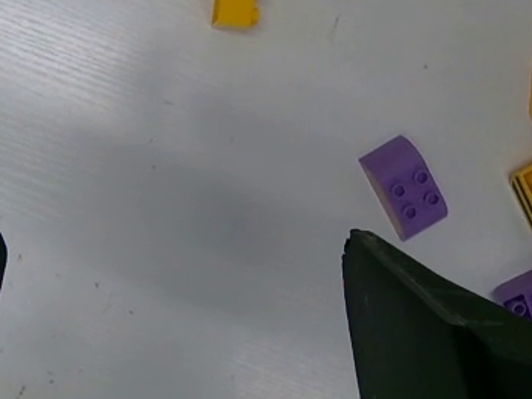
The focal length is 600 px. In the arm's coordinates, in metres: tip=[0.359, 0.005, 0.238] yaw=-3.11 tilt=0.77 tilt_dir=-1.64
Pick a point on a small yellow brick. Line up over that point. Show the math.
Small yellow brick: pixel (237, 0)
Where the gripper would land: (142, 161)
Gap right in the picture ≈ 0.052 m
Gap up in the picture ≈ 0.092 m
Picture right, in the arm's axes = (cos(yaw), sin(yaw)) = (cos(-3.11), sin(-3.11)) = (-1.000, -0.032)
Picture up, in the arm's axes = (-sin(yaw), cos(yaw)) = (0.032, -1.000)
Move = gap right × picture right + gap up × picture up = 0.052 × (-1.000, -0.032) + 0.092 × (0.032, -1.000) = (-0.049, -0.094) m
Goal = tip + move = (0.359, 0.005) + (-0.049, -0.094) = (0.310, -0.089) m
Length of the move = √((-0.049)² + (-0.094)²) = 0.106 m
Lined up before the move (within 0.02 m)? 0.106 ≥ 0.02, so no
